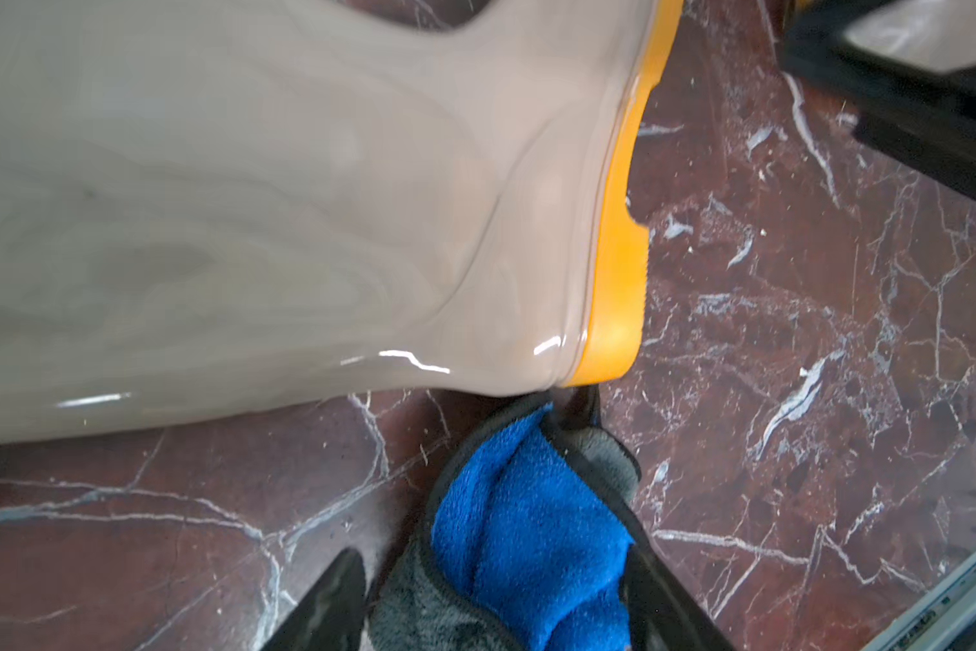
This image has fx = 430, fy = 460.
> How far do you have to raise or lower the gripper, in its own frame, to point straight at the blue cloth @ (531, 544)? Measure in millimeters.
62 mm down.
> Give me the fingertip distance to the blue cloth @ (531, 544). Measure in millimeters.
82 mm.
